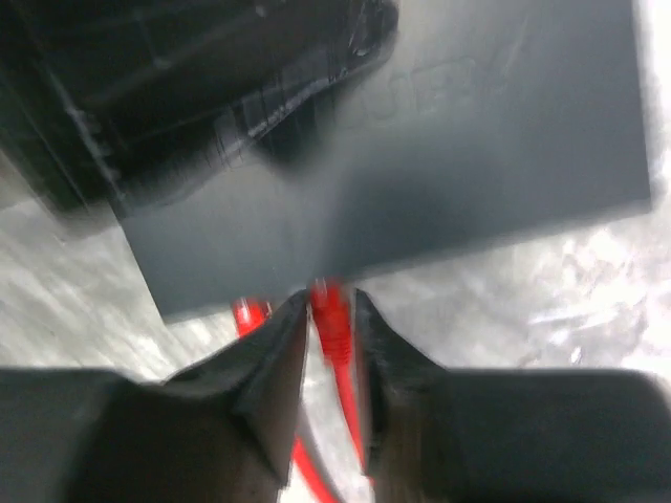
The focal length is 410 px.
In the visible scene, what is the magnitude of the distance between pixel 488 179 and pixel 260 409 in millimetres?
84

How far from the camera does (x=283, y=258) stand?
131 millimetres

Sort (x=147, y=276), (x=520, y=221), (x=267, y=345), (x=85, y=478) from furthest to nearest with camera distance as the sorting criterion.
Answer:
(x=147, y=276)
(x=520, y=221)
(x=267, y=345)
(x=85, y=478)

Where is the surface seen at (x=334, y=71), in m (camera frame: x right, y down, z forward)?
(-0.002, -0.043, 0.099)

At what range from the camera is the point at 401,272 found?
15.4 cm

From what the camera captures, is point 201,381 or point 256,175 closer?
point 201,381

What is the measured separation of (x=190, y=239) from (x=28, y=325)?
109 millimetres

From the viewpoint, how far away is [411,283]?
15.4 cm

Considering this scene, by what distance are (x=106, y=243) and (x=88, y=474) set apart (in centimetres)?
15.2

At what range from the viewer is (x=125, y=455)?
4.2cm

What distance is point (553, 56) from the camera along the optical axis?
105 mm

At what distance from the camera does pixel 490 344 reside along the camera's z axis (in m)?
0.156

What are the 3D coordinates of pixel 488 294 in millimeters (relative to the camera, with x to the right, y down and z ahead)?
(53, 17, 152)

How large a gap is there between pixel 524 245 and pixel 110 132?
13.2 cm

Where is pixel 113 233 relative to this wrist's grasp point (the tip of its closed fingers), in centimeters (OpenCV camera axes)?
(-8.7, -2.5, 1.6)

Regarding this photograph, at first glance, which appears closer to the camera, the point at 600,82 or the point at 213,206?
the point at 600,82

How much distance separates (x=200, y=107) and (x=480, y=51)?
7.5cm

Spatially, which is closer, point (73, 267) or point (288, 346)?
point (288, 346)

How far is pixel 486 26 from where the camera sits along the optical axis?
10.6cm

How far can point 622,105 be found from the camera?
0.351 ft

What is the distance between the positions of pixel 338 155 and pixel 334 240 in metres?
0.025

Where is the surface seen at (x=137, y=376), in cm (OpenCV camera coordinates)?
(-9.1, 5.6, 18.1)

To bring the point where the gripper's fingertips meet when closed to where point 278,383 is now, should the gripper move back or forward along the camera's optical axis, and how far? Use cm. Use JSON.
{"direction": "back", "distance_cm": 4.2}

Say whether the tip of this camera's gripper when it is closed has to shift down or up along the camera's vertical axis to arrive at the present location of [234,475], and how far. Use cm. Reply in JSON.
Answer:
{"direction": "down", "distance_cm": 2.0}

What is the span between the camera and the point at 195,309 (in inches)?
5.56

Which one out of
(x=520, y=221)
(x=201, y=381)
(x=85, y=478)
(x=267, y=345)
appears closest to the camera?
(x=85, y=478)

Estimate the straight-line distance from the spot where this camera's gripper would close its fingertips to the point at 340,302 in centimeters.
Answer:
0.8
